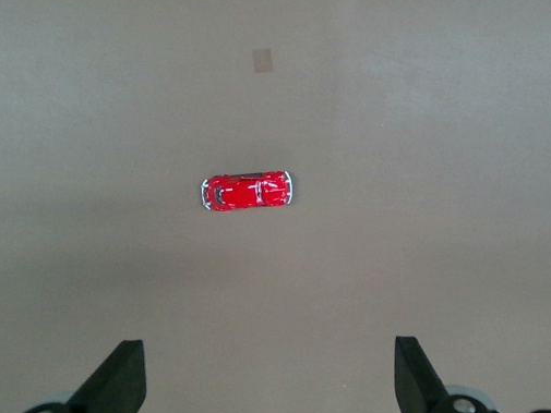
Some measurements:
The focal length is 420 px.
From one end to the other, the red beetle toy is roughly twelve centimetres.
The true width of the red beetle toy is four centimetres.
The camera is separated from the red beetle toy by fifty-four centimetres.
